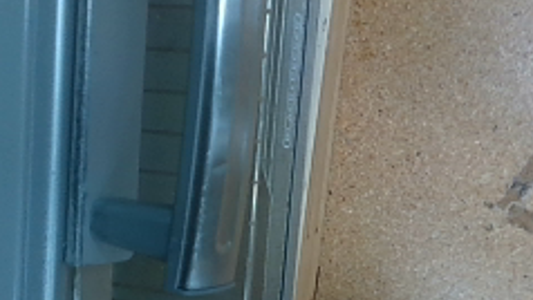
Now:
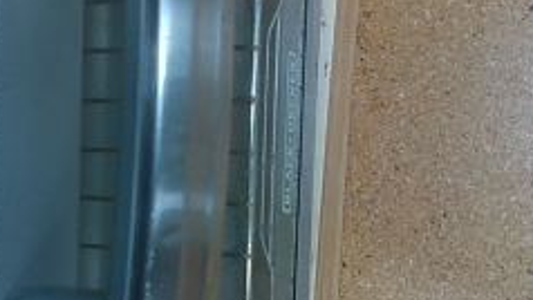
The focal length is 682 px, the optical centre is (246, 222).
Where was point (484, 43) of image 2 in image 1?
[462, 5]
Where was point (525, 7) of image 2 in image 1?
out of view
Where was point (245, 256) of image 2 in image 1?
[252, 182]
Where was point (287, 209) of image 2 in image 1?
[287, 145]
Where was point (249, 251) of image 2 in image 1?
[256, 179]
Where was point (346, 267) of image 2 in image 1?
[331, 195]
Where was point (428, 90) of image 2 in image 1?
[412, 44]
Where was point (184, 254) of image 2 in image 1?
[227, 179]
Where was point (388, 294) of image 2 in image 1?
[366, 219]
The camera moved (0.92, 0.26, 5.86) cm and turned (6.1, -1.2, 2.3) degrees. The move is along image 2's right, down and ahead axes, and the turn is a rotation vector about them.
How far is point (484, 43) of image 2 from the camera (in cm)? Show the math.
Same point in image 1: (462, 5)
Lens distortion: small
Corrected for the turn = (462, 5) rotated by (-6.1, 1.2, -2.3) degrees = (464, 73)
Disparity in y = 73 − 43 = 30 px
Pixels from centre = 73 − 222 = -149 px
Depth = (focal length × move down − pixels from centre × move ahead) / disparity = (682 × 0.26 − (-149) × 5.86) / 30 = (177.32 − (-873.14)) / 30 = 1050.46 / 30 = 35.0 cm
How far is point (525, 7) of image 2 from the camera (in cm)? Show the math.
Same point in image 1: out of view, so can't triangulate
Depth by eye ≈ 33.4 cm
